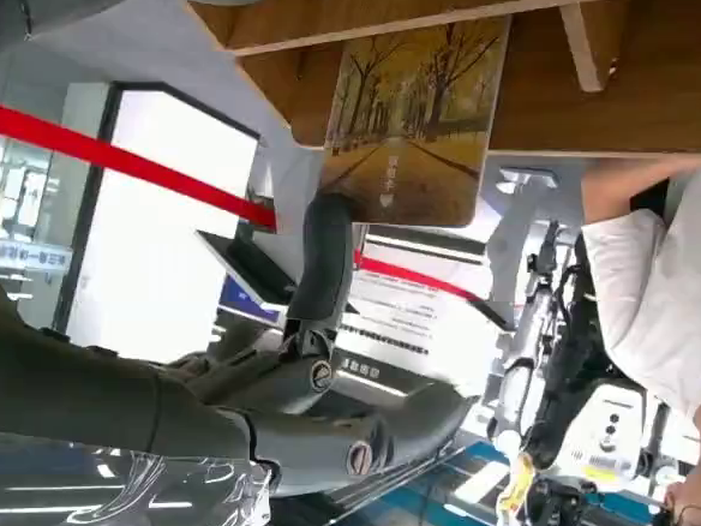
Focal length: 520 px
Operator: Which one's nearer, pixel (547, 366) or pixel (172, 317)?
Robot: Pixel (547, 366)
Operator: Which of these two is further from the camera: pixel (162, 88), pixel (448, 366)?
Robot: Pixel (448, 366)
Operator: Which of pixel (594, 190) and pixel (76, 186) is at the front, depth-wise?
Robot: Pixel (594, 190)
